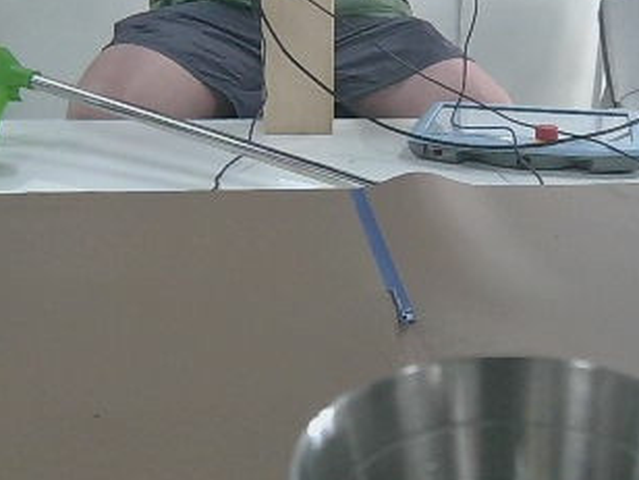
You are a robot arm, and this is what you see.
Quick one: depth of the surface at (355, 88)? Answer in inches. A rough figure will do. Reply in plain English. The surface at (355, 88) lies at roughly 63 inches from the camera.
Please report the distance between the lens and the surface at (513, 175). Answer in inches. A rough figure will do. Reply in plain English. The surface at (513, 175) has a depth from the camera of 44 inches.
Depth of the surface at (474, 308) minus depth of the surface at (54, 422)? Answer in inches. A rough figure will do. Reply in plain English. From the viewpoint, the surface at (474, 308) is farther than the surface at (54, 422) by approximately 4 inches.
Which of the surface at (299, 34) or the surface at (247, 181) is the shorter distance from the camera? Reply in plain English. Between the surface at (299, 34) and the surface at (247, 181), the one more in the foreground is the surface at (247, 181).
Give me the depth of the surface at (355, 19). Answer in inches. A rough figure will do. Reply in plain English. The estimated depth of the surface at (355, 19) from the camera is 64 inches.
